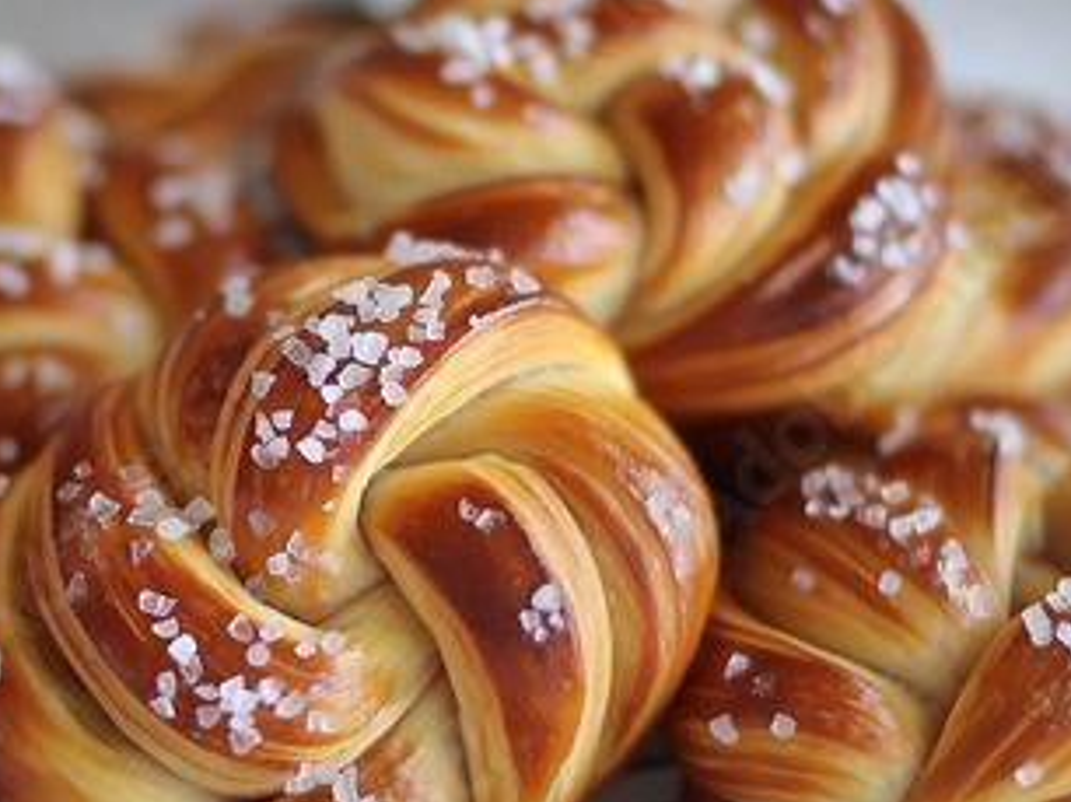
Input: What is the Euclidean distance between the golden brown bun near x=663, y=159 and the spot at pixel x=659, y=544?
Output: Best guess: 75 millimeters.
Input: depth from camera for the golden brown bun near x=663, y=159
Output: About 458 millimeters.
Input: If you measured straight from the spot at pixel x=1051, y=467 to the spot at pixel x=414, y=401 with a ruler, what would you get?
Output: Around 97 millimeters, point to point.
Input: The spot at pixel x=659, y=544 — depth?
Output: Roughly 406 millimeters.
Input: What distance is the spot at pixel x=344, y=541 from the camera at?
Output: It's roughly 403 millimeters from the lens.
